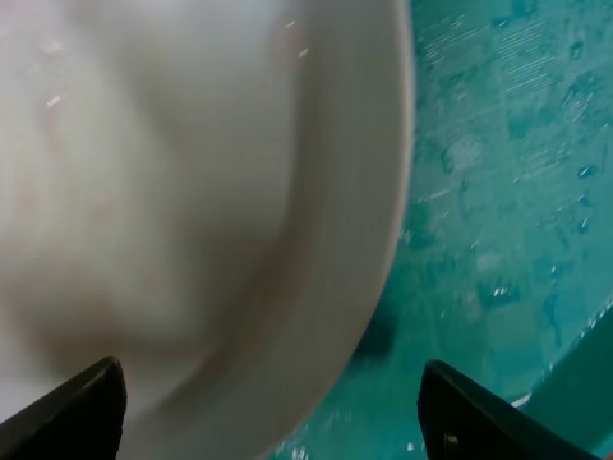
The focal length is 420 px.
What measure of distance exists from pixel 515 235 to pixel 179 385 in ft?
0.296

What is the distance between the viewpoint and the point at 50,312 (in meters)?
0.092

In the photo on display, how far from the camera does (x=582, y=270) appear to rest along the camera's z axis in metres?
0.106

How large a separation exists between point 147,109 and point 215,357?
0.061 meters

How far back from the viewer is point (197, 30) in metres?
0.075

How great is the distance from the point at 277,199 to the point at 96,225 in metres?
0.040

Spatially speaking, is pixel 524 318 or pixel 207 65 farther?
pixel 524 318

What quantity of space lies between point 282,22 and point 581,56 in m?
0.059

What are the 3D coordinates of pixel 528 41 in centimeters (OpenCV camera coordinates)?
(4.3, -3.6, 8.3)

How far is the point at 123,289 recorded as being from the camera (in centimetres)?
9.3

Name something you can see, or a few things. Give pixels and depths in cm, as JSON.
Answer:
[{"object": "tray floor", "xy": [529, 179], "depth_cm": 9.5}, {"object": "blurred white plate", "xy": [121, 165], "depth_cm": 8.2}]

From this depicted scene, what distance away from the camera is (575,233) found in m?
0.102

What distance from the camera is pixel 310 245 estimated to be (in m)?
0.092

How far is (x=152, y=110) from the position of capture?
7.9 cm

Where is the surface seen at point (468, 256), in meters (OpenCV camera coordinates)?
(0.038, 0.006, 0.101)

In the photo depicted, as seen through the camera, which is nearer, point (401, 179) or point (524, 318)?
point (401, 179)

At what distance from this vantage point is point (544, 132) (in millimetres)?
91

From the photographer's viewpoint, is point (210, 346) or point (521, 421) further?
point (210, 346)
